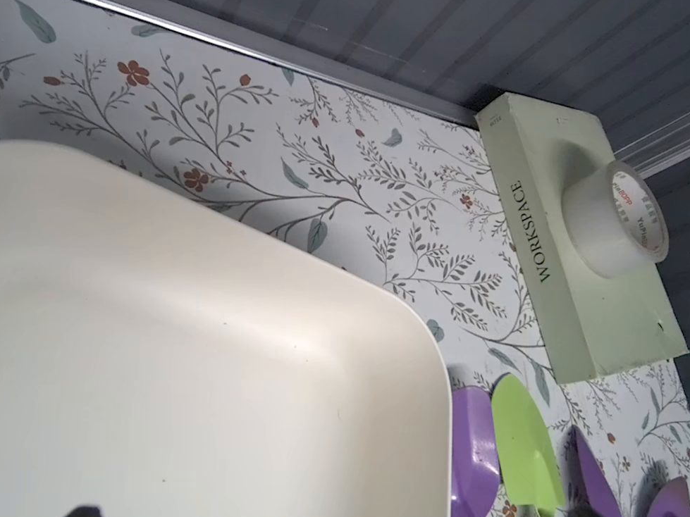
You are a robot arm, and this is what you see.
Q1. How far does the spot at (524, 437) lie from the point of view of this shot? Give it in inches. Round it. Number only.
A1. 15

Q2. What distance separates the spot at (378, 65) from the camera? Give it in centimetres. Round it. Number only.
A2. 46

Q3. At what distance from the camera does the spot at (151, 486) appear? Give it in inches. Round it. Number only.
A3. 9

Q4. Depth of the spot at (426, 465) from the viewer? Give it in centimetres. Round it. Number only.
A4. 26

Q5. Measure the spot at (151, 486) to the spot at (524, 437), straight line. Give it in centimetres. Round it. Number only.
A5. 28

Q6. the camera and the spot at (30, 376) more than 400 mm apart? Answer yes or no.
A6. No.

